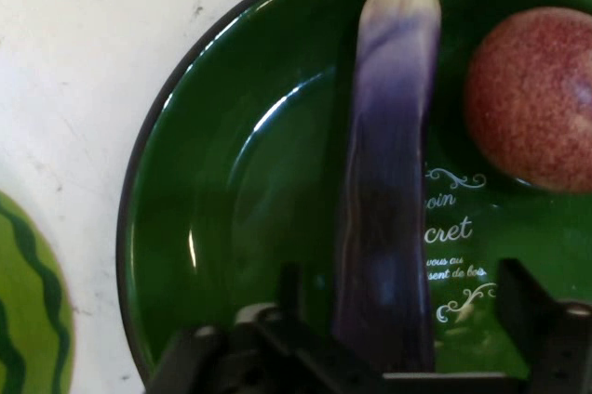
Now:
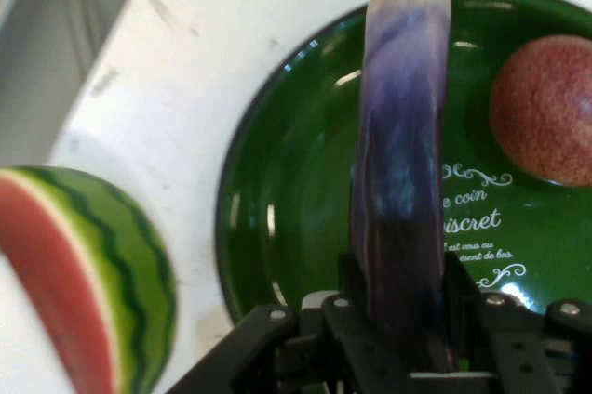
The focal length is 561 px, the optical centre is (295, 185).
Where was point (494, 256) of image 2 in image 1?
[464, 273]
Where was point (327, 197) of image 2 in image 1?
[264, 202]
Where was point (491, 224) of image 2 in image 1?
[461, 235]
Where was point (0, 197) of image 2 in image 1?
out of view
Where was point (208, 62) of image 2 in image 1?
[115, 31]
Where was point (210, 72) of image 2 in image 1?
[118, 43]
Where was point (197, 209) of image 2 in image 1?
[101, 217]
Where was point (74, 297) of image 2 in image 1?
out of view
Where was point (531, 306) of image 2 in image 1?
hidden
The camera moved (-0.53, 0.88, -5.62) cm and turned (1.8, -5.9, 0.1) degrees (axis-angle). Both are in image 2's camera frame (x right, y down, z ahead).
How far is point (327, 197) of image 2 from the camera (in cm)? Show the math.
Same point in image 1: (264, 202)
Lens distortion: small
With the camera's turn undone = (264, 202) rotated by (-1.8, 5.9, -0.1) degrees = (322, 220)
Parallax in y = 220 - 197 = 23 px
Pixels from centre = 220 - 185 = 35 px
Depth = (focal length * move down - pixels from centre * move ahead) / parallax = (561 * 0.88 - 35 * (-5.62)) / 23 = (493.68 - (-196.7)) / 23 = 690.38 / 23 = 30.0 cm
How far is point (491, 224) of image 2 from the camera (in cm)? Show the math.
Same point in image 1: (461, 235)
Lens distortion: small
With the camera's turn undone = (461, 235) rotated by (-1.8, 5.9, -0.1) degrees = (527, 255)
Parallax in x = 527 - 491 = 36 px
Pixels from centre = 527 - 295 = 232 px
Depth = (focal length * move right - pixels from centre * move ahead) / parallax = (561 * (-0.53) - 232 * (-5.62)) / 36 = (-297.33 - (-1303.84)) / 36 = 1006.51 / 36 = 28.0 cm
